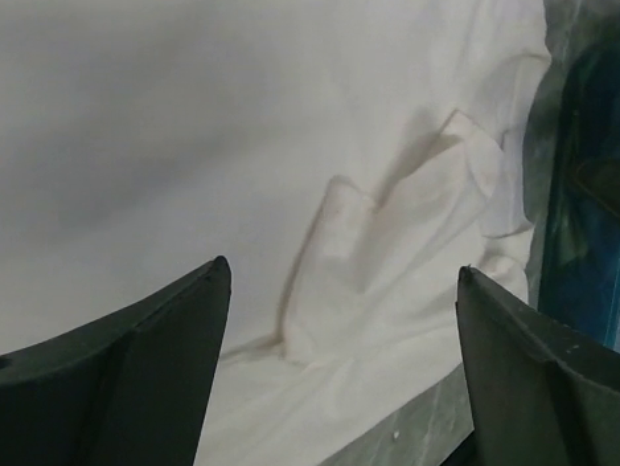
Q1. Look at the white cloth @ (189, 72): is the teal basket @ (612, 88) to its left or its right in the photo?
A1. Right.

Q2. Along the gripper's pointing axis, does a displacement of 6.4 centimeters bring the fingertips beyond the plane level with the white cloth @ (189, 72)? (yes/no)
A2. No.

Q3. From the camera's point of view, does the teal basket @ (612, 88) need to move closer or farther to get to the white cloth @ (189, 72)?
A3. Closer.

